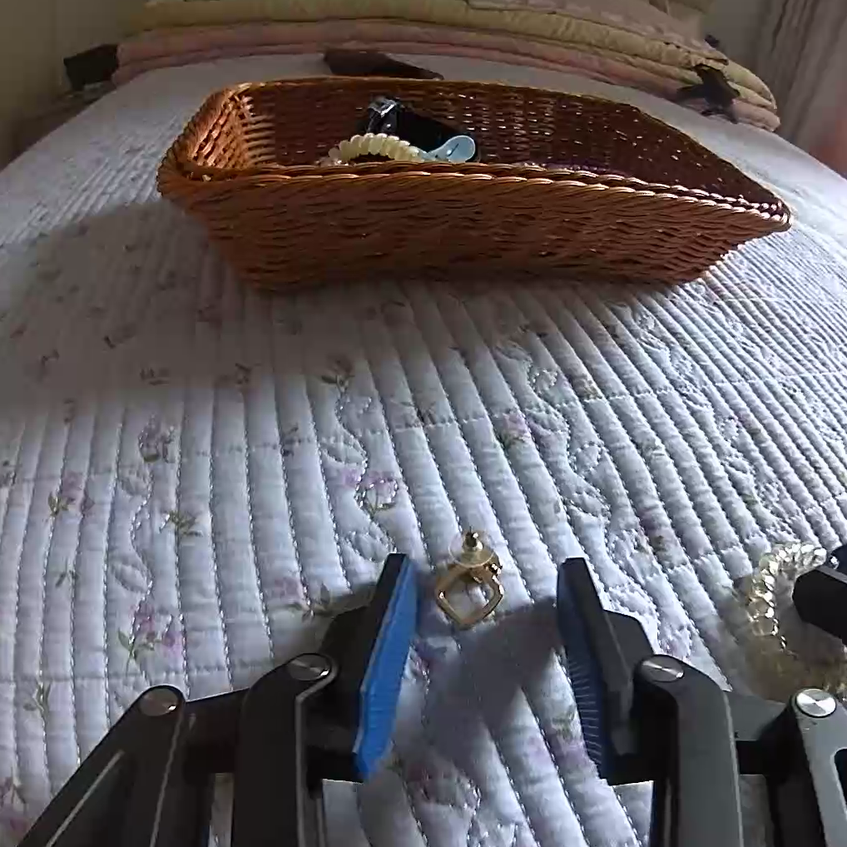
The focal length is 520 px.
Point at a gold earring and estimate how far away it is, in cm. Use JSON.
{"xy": [468, 589], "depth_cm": 12.4}
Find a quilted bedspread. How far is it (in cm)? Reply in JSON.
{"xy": [170, 450], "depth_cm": 13.4}
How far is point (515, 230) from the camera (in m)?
0.190
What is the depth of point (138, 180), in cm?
25.9
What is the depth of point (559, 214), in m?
0.181
